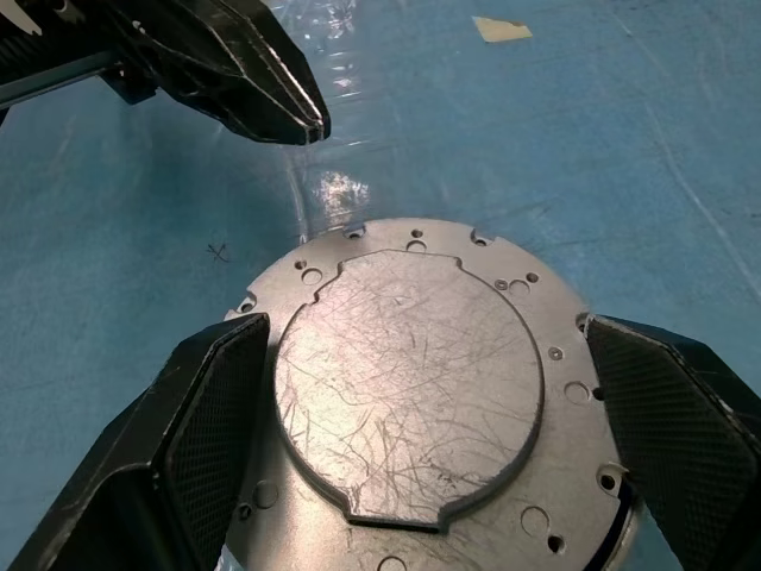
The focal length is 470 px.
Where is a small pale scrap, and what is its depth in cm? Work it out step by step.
Position in the image: (495, 30)
Edge pixels: (478, 29), (531, 35)
Size in the image = sqrt((531 - 478)^2 + (35 - 29)^2) = 53 px
Actual size ≈ 2.8 cm
Distance from the camera = focal length * actual size / size in the image = 470 * 2.8 / 53 = 24.8 cm
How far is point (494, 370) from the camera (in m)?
0.089
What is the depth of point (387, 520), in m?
0.076
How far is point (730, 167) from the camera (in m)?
0.180
